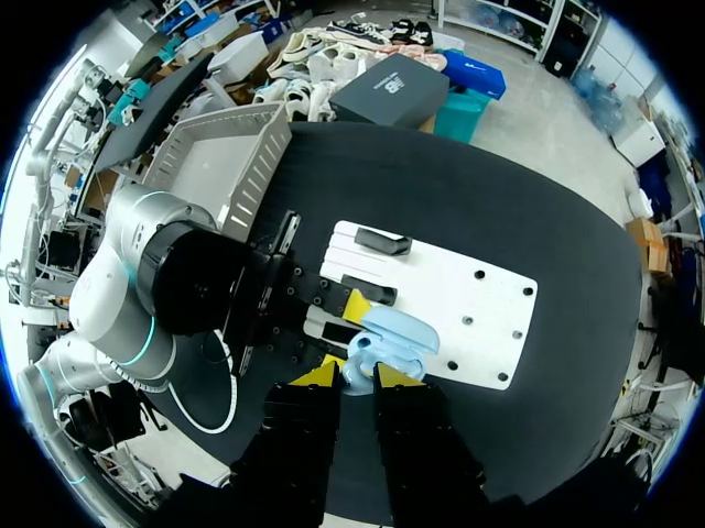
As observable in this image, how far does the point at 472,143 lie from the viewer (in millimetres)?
1064

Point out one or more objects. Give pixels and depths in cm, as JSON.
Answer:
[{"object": "case", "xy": [391, 336], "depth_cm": 12.7}]

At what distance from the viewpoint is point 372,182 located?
0.318 meters

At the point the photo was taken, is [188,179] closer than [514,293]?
No

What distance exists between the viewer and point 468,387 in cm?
26.3

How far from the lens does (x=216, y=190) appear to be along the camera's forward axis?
14.50 inches

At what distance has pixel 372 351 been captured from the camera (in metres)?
0.126

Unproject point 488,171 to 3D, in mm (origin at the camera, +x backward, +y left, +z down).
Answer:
(-292, -203, -163)

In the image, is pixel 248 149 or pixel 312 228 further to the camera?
pixel 248 149

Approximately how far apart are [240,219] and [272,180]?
0.092m

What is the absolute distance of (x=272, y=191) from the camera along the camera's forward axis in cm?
34.3

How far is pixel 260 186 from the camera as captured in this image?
325 millimetres

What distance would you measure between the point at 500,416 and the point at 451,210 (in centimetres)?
31.2

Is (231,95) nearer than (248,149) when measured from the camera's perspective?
No

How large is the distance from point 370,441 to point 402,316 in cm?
26.4

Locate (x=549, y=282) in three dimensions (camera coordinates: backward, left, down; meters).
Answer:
(-0.259, -0.284, 0.009)

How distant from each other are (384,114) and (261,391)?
0.643 meters

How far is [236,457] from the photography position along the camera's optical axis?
0.987ft
